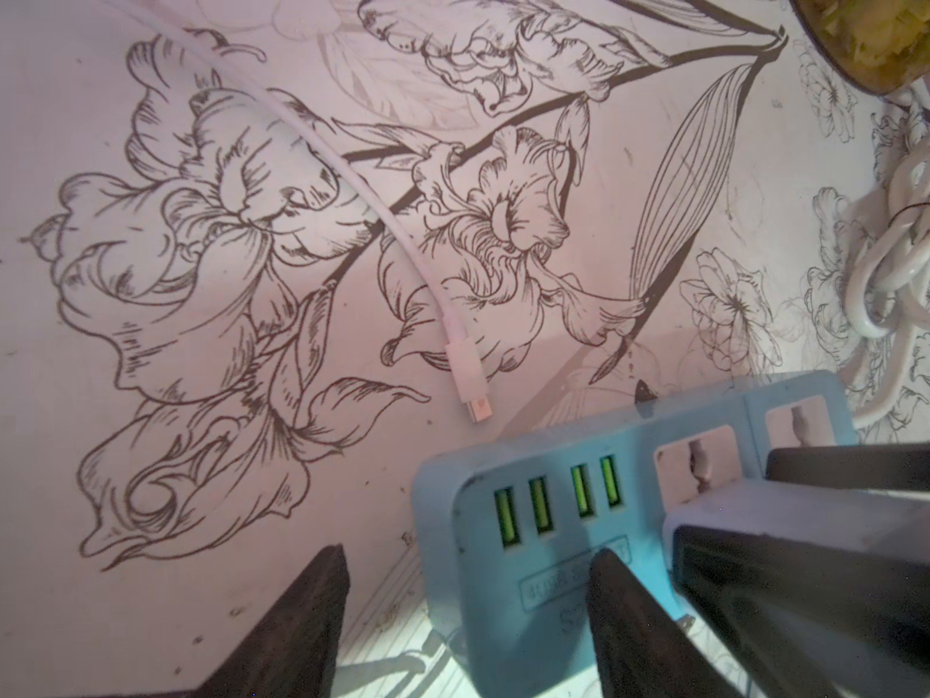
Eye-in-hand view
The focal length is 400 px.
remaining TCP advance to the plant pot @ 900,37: 22 centimetres
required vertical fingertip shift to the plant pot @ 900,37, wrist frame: up by 13 centimetres
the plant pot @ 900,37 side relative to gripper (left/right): right
